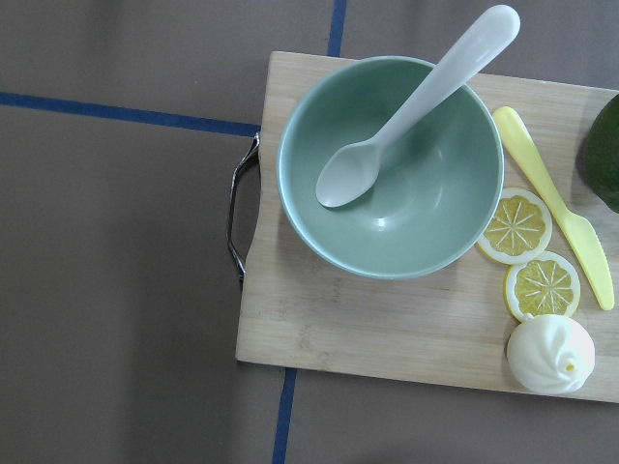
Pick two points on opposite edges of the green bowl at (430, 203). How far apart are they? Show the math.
Real span ≈ 13.6 cm
Edges: (295, 110), (485, 228)
Span in the image = √((485 - 295)² + (228 - 110)²) = 224 px
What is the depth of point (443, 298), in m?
0.344
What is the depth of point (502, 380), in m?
0.344
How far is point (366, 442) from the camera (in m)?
0.354
